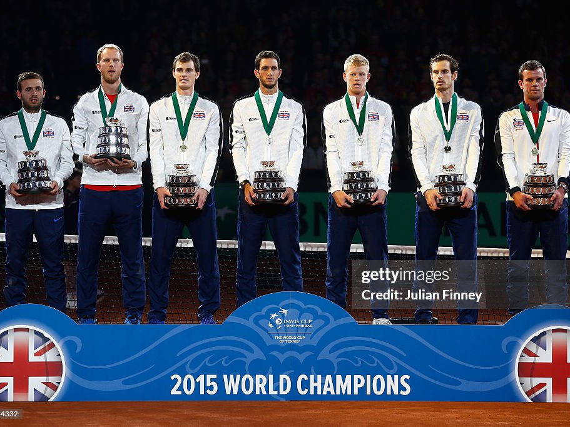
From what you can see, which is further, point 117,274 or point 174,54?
point 174,54

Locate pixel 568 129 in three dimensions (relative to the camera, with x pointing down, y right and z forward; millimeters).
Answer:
(-739, 2499, 13985)

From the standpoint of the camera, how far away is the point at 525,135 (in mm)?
13775

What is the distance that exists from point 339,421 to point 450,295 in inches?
66.2

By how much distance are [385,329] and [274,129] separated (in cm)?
294

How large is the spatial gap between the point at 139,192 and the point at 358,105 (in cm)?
202

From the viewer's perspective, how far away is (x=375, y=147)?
531 inches

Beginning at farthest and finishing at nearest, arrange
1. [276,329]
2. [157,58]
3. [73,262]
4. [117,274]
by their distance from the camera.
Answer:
[157,58] > [117,274] > [73,262] > [276,329]

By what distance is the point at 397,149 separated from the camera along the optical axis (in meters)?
24.5

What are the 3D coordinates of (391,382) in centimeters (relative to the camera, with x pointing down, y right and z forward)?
(118, 74, 1104)

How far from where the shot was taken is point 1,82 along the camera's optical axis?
28.9 meters

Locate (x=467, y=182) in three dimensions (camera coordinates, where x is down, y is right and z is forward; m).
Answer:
(-0.26, 1.53, 13.32)

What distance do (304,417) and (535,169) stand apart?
3964mm

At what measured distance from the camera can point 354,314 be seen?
14.8 m

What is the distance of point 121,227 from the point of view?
43.4 feet

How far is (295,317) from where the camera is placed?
36.1ft

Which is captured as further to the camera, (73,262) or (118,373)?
(73,262)

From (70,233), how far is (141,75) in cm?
899

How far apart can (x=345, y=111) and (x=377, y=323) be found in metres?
2.13

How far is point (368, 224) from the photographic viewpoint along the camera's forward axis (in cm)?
1328

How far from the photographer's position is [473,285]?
11738 mm

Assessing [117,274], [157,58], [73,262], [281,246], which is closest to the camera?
[281,246]

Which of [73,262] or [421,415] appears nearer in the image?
[421,415]
